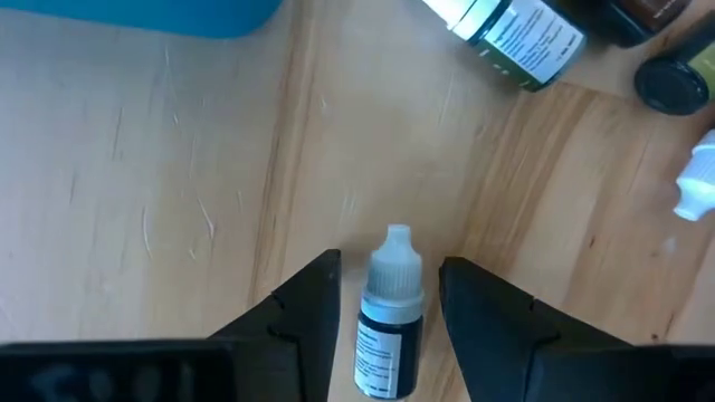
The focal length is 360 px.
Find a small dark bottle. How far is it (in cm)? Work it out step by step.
Position in the image: (393, 295)
Edge pixels: (361, 309), (421, 315)
Span in pixels = √((421 − 361)² + (315 − 309)²) = 60 px
Actual span ≈ 1.7 cm
Distance = focal length × actual span ÷ span in pixels = 360 × 1.7 ÷ 60 = 10.2 cm
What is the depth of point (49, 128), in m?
0.100
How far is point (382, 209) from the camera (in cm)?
11.1
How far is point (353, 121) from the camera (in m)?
0.106
